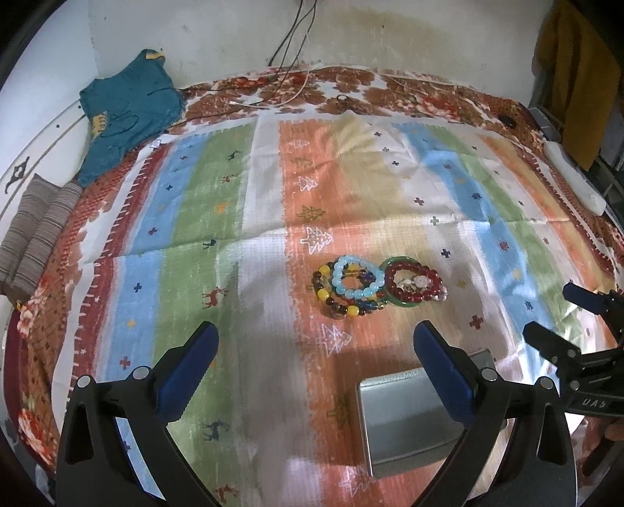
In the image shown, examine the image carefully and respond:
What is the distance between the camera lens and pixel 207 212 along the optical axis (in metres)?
0.359

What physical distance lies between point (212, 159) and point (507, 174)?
763 mm

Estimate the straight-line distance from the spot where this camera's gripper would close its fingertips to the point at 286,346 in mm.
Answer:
133

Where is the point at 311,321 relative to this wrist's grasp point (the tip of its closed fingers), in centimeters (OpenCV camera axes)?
(-0.5, 3.8, 13.5)

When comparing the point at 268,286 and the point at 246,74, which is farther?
the point at 246,74

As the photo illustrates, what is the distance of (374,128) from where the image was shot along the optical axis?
52.4 centimetres

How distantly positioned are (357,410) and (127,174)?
67.7 centimetres

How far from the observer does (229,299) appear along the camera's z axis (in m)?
0.277

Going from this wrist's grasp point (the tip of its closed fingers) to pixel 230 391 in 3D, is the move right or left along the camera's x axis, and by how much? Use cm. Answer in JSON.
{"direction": "left", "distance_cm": 9.0}

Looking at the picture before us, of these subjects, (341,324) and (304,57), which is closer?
(341,324)

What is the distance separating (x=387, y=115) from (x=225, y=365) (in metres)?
0.734

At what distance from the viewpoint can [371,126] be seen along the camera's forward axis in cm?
52.7

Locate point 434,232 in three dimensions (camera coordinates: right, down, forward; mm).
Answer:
(184, -39, 342)

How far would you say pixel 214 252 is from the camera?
0.302 m

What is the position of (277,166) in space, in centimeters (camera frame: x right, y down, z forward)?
(-7.3, -17.2, 42.8)

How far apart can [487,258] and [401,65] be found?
88.4 cm

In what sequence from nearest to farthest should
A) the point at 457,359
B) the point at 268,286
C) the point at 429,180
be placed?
the point at 457,359 < the point at 268,286 < the point at 429,180

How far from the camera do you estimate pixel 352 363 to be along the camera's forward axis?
0.798 feet

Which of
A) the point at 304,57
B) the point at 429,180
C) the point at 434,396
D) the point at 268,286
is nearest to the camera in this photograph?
the point at 434,396

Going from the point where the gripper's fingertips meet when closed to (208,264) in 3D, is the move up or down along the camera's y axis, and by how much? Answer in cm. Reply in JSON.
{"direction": "up", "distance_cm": 2.5}

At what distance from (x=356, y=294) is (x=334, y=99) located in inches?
25.63

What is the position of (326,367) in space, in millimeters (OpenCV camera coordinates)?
(11, 117, 237)

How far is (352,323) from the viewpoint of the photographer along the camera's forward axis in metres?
0.271

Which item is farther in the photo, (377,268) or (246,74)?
(246,74)

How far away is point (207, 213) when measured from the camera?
14.10 inches

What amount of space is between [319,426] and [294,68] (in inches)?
40.51

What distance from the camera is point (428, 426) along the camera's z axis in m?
0.192
